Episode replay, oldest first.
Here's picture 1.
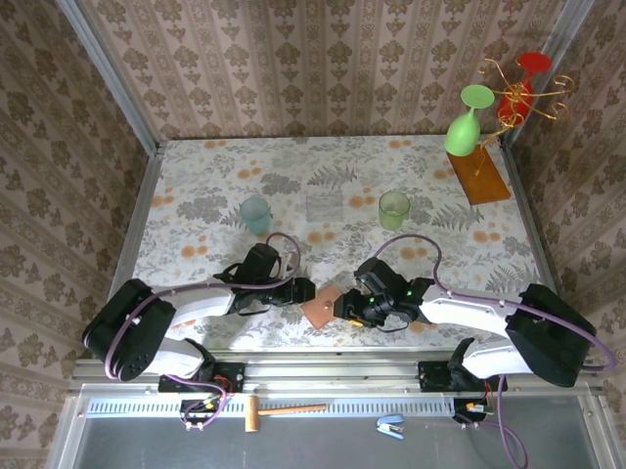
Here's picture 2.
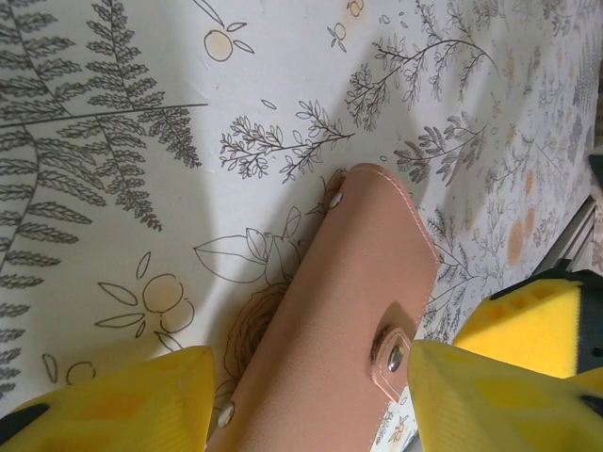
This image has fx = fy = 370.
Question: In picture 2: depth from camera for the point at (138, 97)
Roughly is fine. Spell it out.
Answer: Three inches.

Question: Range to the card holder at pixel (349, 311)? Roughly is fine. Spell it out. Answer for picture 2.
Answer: Five inches.

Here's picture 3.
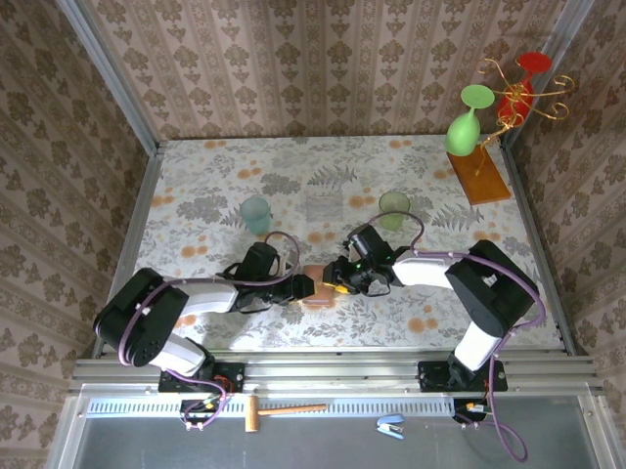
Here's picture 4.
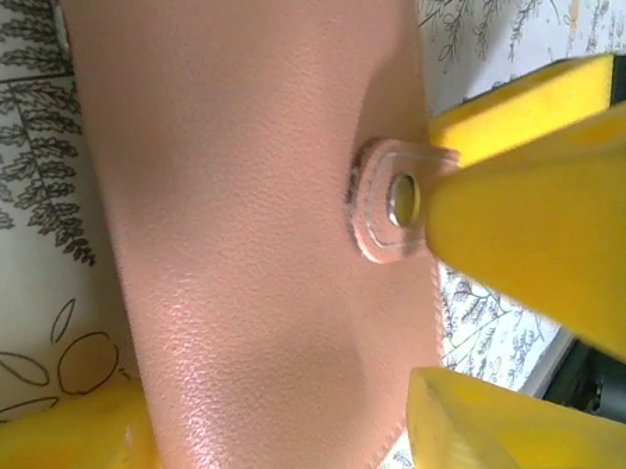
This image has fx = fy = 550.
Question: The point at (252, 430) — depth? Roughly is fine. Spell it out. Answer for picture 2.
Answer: Four inches.

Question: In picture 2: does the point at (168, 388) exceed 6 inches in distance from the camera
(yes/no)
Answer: No.

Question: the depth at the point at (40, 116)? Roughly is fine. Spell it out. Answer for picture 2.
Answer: Three inches.

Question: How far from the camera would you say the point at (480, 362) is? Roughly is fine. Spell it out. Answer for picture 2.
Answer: Three inches.

